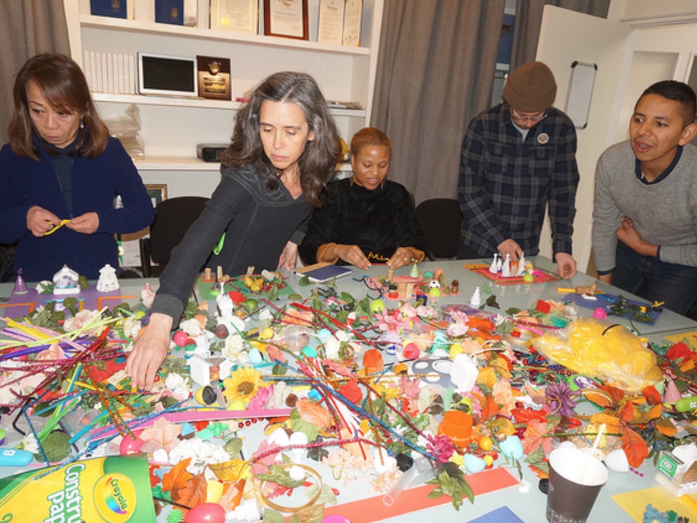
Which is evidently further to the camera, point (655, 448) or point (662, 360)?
point (662, 360)

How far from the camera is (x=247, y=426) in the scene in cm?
114

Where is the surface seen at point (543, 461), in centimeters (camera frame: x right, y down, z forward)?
(42, 44, 109)

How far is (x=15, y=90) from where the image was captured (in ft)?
6.32

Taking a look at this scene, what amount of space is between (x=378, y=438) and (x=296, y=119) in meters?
0.97

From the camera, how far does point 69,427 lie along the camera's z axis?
1.08 metres

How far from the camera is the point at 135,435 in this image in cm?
105

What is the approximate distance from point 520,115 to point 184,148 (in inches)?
90.0

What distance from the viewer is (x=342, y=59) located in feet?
12.5

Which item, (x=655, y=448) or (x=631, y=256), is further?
(x=631, y=256)

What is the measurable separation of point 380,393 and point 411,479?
0.83 ft

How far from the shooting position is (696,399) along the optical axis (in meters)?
1.26

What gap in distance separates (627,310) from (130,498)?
1798 mm

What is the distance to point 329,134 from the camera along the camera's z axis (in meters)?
1.74

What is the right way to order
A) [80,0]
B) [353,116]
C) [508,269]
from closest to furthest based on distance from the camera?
[508,269] → [80,0] → [353,116]

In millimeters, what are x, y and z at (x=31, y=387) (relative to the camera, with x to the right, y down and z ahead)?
(-745, 296, 1166)

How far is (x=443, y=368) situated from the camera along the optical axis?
1356 millimetres

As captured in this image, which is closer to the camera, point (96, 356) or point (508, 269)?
point (96, 356)

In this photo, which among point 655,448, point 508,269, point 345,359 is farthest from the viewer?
point 508,269

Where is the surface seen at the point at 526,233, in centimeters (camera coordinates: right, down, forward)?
(100, -16, 282)

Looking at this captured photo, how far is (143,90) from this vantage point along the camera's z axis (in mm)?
3129

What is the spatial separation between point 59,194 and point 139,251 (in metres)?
1.45

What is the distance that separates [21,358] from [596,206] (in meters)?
2.45
